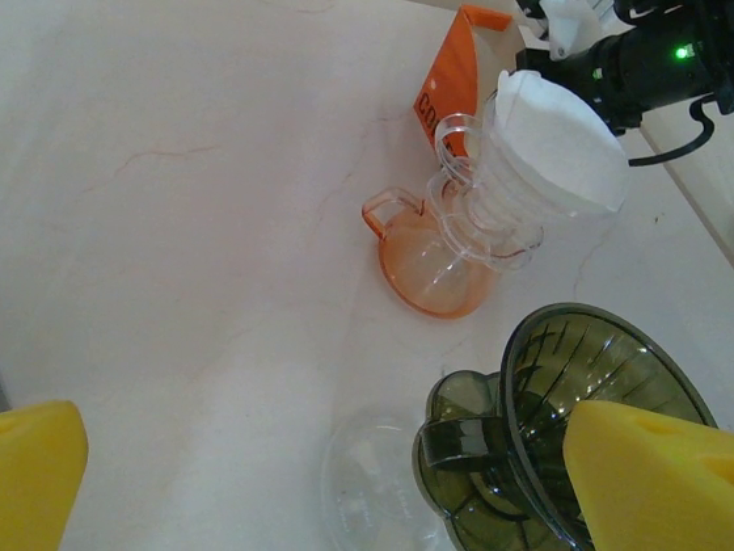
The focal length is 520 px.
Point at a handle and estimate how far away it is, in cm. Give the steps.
Pixel: (467, 445)
Endpoints: (422, 447), (504, 442)
Span in pixels = √((504 - 422)² + (447 - 442)²) = 82 px
Actual span ≈ 3.0 cm
Distance = focal length · actual span / span in pixels = 520 · 3.0 / 82 = 19.0 cm
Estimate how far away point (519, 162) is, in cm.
29.1
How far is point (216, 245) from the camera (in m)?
0.391
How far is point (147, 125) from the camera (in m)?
0.427
